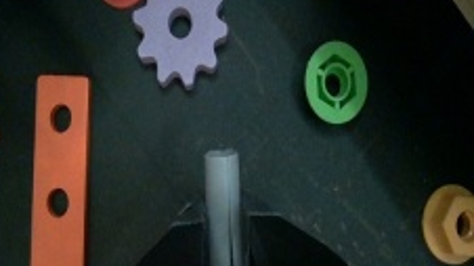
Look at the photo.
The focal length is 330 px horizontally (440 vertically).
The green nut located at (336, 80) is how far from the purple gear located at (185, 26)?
9.5 centimetres

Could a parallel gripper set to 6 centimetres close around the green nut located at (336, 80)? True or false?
True.

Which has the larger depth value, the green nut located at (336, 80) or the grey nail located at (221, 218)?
The green nut is further away.

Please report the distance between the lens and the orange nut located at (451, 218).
The depth is 18.1 centimetres.

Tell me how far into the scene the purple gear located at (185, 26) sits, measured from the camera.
I'd say 20.5 centimetres.

